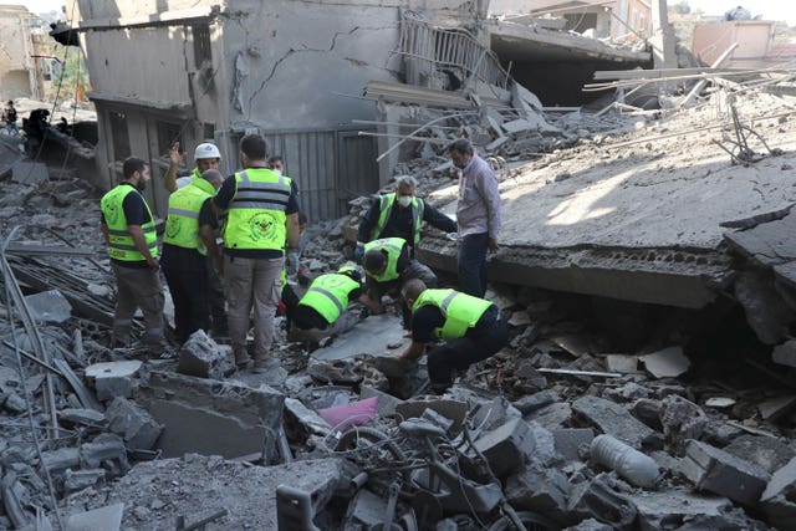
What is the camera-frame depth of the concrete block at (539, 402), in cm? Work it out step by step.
Edge pixels: (517, 410), (556, 392)
True size parallel to the image plane ≈ 28.7 cm
Apparent size = √((556 - 517)² + (410 - 392)²) = 43 px
Focal length ≈ 700 px
Distance from the camera = focal length × true size / apparent size = 700 × 28.7 / 43 = 467.2 cm
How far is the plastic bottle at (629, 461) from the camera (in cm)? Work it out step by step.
Edge pixels: (591, 441), (659, 482)
True size parallel to the image plane ≈ 41.4 cm
Apparent size = √((659 - 591)² + (482 - 441)²) = 79 px
Distance from the camera = focal length × true size / apparent size = 700 × 41.4 / 79 = 366.8 cm
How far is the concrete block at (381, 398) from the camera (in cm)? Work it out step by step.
Edge pixels: (361, 385), (400, 403)
True size parallel to the image plane ≈ 29.2 cm
Apparent size = √((400 - 361)² + (403 - 385)²) = 43 px
Distance from the camera = focal length × true size / apparent size = 700 × 29.2 / 43 = 475.3 cm
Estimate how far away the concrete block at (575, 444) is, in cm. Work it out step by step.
Edge pixels: (552, 435), (594, 435)
True size parallel to the image plane ≈ 24.9 cm
Apparent size = 594 - 552 = 42 px
Distance from the camera = focal length × true size / apparent size = 700 × 24.9 / 42 = 415.0 cm
